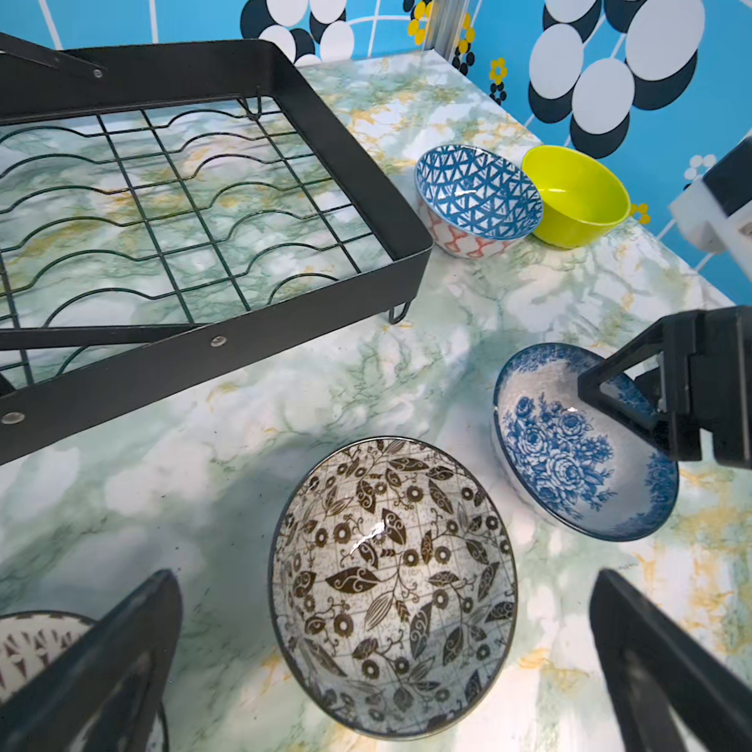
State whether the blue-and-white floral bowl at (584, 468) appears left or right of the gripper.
Right, that's it.
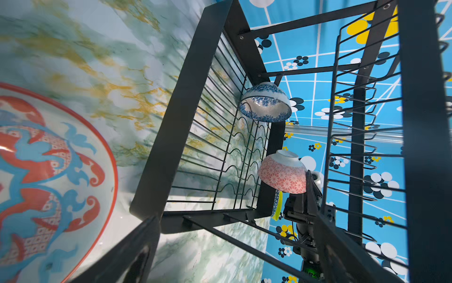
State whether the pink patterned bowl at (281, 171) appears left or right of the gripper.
Right, that's it.
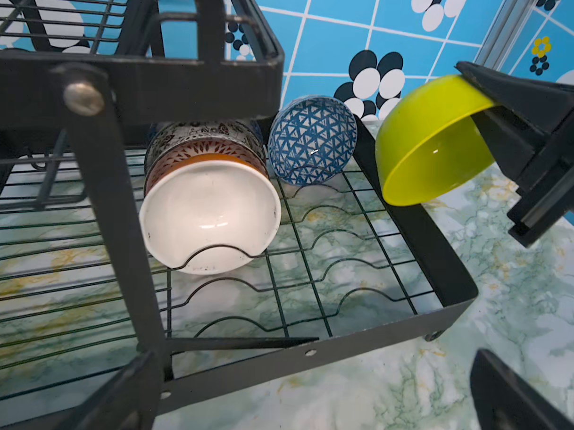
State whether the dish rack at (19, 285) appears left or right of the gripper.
Left, that's it.
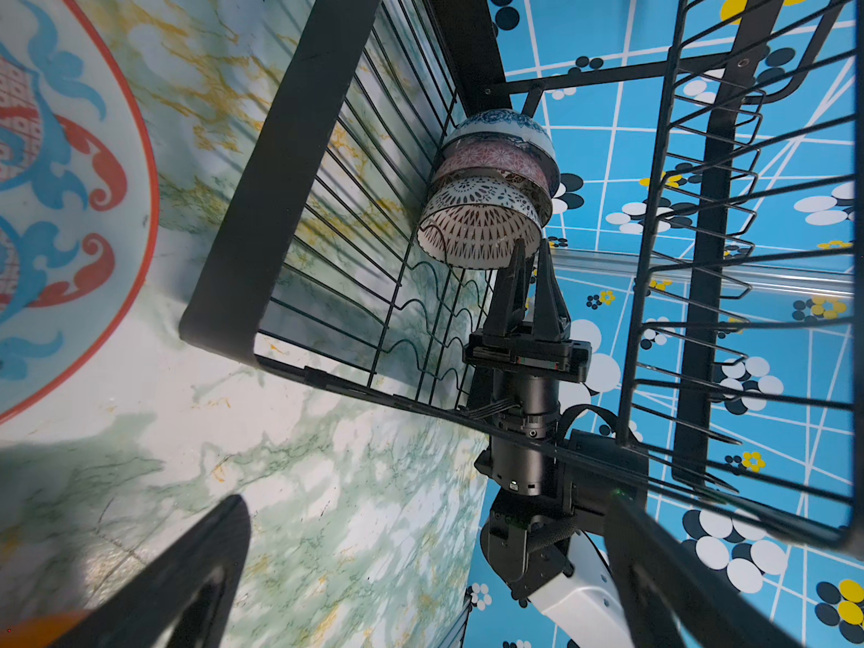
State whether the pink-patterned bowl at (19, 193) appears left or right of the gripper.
Left, that's it.
